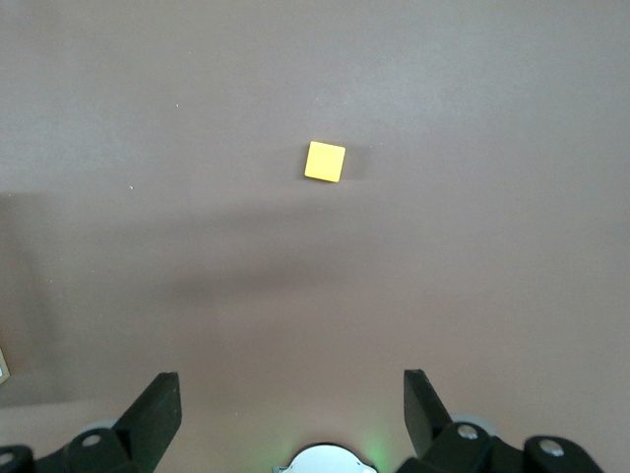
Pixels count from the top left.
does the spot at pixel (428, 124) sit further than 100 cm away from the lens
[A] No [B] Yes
A
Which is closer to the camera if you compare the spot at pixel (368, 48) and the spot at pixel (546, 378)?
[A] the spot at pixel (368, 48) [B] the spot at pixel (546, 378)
A
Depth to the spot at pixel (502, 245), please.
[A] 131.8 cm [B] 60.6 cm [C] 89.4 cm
B
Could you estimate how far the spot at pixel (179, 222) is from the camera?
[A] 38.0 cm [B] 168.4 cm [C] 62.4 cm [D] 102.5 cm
C
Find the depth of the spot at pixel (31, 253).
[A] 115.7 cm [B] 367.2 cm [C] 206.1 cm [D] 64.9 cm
D
